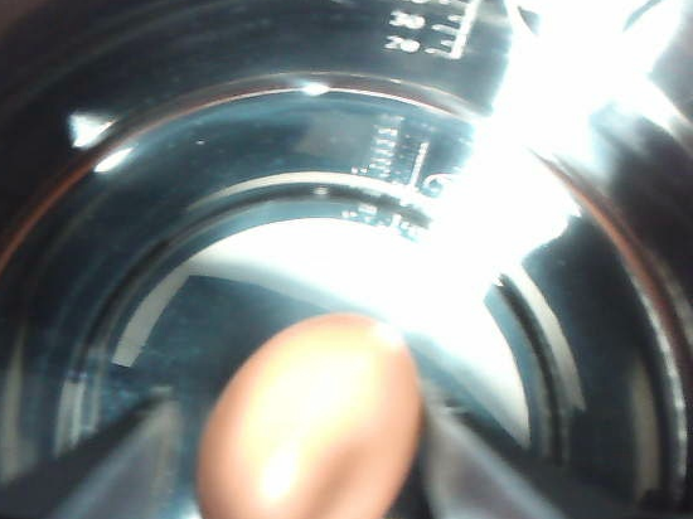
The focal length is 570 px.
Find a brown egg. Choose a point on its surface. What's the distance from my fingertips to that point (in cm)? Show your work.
Where the fingertips would meet: pixel (299, 403), depth ≈ 13.4 cm
Brown egg: pixel (310, 440), depth ≈ 11.1 cm
Forward = object depth - fingertip depth = 11.1 - 13.4 = -2.3 cm
Right of the fingertips ≈ 0.2 cm
Down from the fingertips ≈ 0.3 cm
Total distance = sqrt(forward^2 + right^2 + down^2) = sqrt((-2.3)^2 + 0.2^2 + 0.3^2) = 2.3 cm
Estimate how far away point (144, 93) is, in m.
0.147
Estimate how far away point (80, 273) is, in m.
0.162
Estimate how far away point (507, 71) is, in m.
0.138
